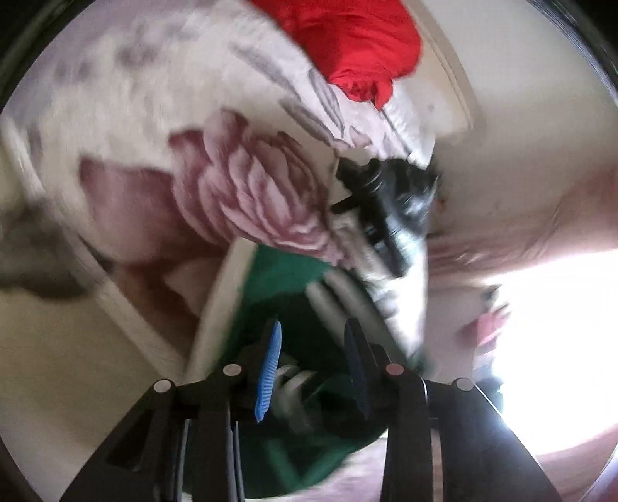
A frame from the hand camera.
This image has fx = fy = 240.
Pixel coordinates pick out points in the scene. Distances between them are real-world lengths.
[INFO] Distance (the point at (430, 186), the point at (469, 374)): 1334 millimeters.
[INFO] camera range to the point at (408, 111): 1058 millimeters.
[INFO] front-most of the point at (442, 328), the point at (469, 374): The point at (469, 374).
